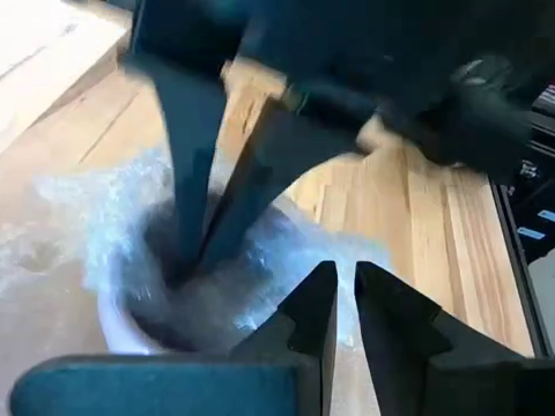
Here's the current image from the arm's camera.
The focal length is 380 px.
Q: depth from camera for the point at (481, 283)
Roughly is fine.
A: 0.32 metres
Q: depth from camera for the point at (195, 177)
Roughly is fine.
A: 0.14 metres
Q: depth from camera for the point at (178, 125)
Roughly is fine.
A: 0.13 metres
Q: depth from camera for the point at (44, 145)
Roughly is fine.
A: 0.30 metres
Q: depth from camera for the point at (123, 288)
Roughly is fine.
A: 0.15 metres
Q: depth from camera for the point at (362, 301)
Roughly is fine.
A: 0.09 metres
